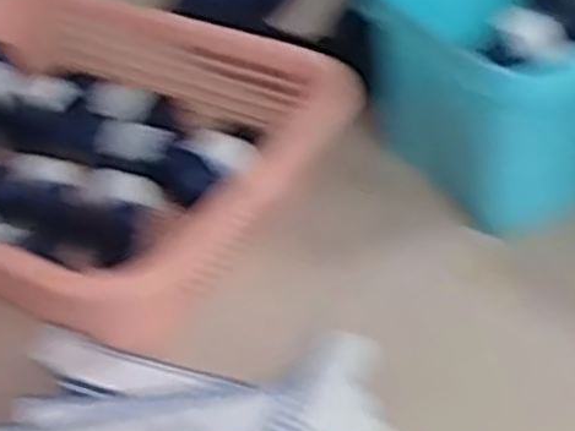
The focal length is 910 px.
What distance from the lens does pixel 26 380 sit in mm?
612

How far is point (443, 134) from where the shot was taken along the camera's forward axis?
0.718 meters

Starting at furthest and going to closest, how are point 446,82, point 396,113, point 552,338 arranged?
point 396,113 → point 446,82 → point 552,338

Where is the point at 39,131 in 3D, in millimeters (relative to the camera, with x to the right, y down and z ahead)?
(-209, -70, 791)

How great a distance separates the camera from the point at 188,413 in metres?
0.594

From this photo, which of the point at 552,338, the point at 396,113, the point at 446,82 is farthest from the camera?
the point at 396,113

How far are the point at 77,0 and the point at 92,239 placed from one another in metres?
0.228

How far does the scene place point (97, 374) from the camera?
0.618 metres

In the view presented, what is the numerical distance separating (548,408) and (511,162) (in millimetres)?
197

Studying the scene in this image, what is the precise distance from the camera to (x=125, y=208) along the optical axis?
70.2cm

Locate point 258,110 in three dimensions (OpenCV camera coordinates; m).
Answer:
(-0.025, -0.089, 0.795)

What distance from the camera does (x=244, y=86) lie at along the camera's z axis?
2.596 ft

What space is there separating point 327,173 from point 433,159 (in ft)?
0.305

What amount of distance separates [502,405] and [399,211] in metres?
0.205

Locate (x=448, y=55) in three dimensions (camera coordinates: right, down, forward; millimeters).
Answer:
(121, -120, 692)

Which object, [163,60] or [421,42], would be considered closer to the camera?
[421,42]

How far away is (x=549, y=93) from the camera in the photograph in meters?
0.655

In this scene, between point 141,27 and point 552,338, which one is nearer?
point 552,338

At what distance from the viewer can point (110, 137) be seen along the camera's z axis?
78.1 centimetres

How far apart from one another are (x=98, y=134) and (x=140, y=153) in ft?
0.163

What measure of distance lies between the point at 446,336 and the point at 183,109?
0.328 meters

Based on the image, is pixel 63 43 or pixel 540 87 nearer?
pixel 540 87

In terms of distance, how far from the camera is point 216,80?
0.801m
